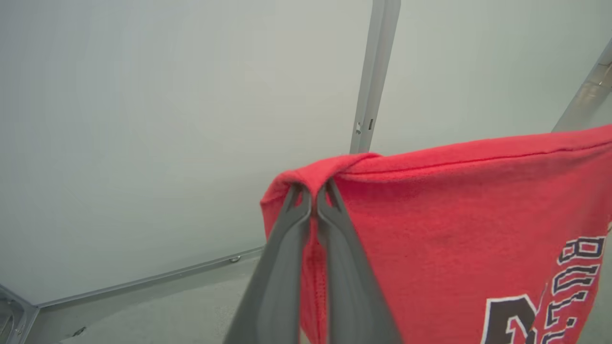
Estimate the distance that separates the pale panel wall near <143, 119> and the surface at <183, 64>. (in cm)
11.4 centimeters
i need the depth for the pale panel wall near <143, 119>
(in cm)
37.6 centimeters
quick q: the surface at <352, 32> under 31 centimeters from the cam? Reply YES or NO.
NO
What is the Euclidean distance between the surface at <158, 205> and the surface at <82, 263> (cm)?
22.4 centimeters
Please report the distance between the lens and the surface at <183, 64>. (in cm)
35.3 centimeters
Which is at a greater distance from the camera, the surface at <82, 263> or the surface at <249, 26>?
The surface at <82, 263>
